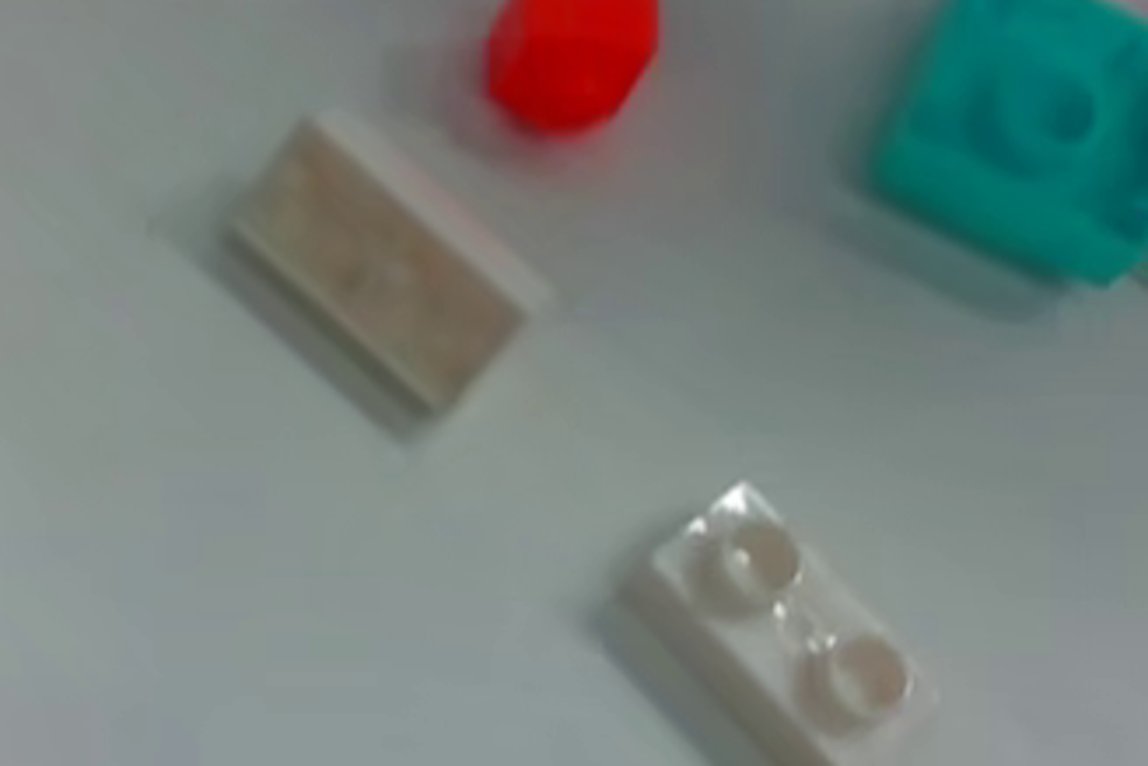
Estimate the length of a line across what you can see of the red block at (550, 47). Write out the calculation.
True span ≈ 1.9 cm
Opposite edges: (488, 47), (656, 47)
Span in the image = 656 - 488 = 168 px
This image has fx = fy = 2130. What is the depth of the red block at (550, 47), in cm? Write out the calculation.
Depth = focal length * true span / span in the image = 2130 * 1.9 / 168 = 24.1 cm
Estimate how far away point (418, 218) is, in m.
0.224
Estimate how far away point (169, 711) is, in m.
0.214
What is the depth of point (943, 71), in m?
0.248
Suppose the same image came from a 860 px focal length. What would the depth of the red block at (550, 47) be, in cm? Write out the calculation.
Depth = focal length * true span / span in the image = 860 * 1.9 / 168 = 9.7 cm
